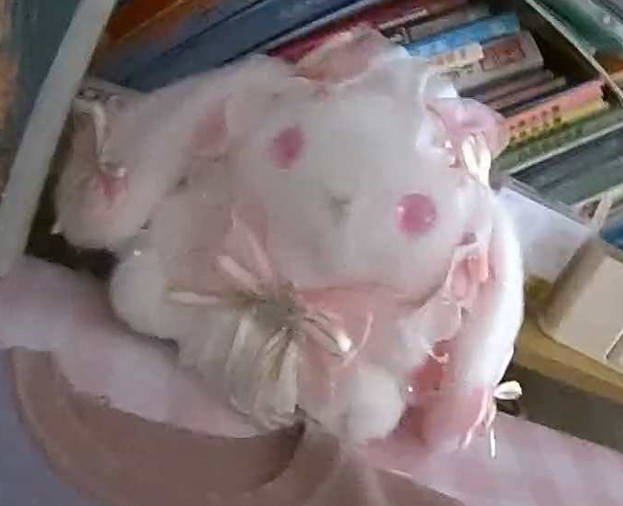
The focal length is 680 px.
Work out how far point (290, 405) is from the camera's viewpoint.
30.8 centimetres

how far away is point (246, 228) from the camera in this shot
30.1 centimetres

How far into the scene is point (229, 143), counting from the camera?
30.3 centimetres

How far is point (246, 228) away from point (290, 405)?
8.2 centimetres

